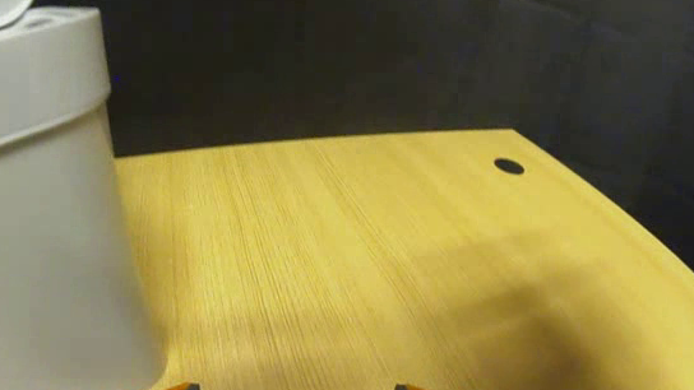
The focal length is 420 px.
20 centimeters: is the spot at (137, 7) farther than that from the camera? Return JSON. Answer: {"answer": true}
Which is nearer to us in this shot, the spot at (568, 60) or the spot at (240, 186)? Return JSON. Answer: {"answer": "spot at (240, 186)"}
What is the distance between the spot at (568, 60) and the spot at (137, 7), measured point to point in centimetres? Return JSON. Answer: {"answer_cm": 79.9}
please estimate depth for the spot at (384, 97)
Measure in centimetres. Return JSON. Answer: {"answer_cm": 67.8}
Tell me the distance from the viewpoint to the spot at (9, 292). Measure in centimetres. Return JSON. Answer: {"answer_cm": 16.8}
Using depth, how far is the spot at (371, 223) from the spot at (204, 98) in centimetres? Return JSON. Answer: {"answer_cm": 32.3}
